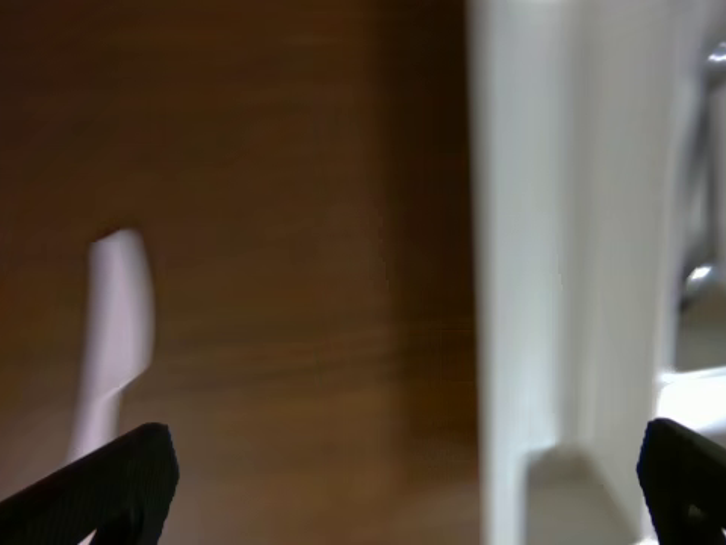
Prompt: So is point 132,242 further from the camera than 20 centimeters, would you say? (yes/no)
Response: Yes

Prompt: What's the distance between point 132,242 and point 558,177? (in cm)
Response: My estimate is 21.9 centimeters.

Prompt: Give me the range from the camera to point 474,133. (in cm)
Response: The camera is 24.8 centimeters from point 474,133.

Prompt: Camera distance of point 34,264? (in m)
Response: About 0.246 meters from the camera.

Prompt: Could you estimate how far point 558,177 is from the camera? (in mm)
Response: 256 millimeters from the camera.

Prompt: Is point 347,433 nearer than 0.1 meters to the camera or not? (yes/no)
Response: No

